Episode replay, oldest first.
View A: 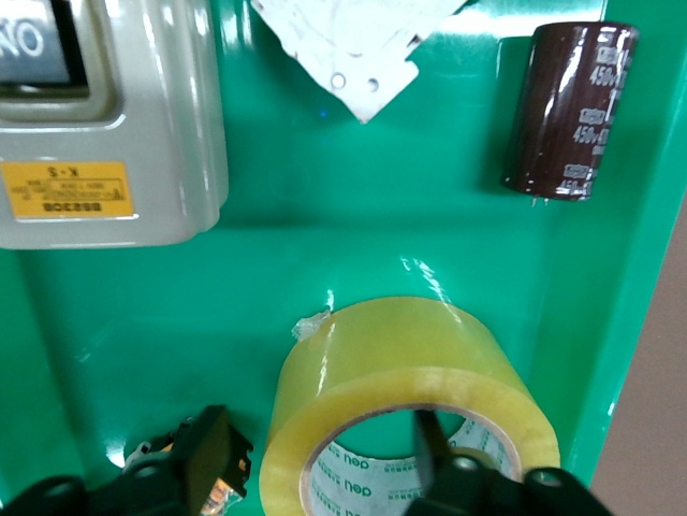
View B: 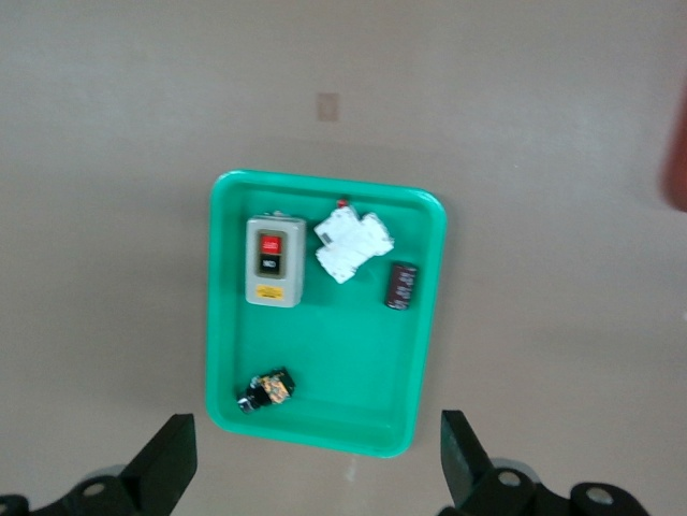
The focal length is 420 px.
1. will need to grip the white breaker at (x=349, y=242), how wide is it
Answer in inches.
3.2 in
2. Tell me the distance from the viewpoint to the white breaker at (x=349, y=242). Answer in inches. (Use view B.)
Looks like 17.8 in.
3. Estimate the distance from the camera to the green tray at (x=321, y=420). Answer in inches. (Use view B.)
It's 21.2 in away.
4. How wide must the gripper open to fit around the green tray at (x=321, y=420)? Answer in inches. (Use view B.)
10.4 in or so.
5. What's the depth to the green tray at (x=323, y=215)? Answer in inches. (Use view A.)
Roughly 6.3 in.
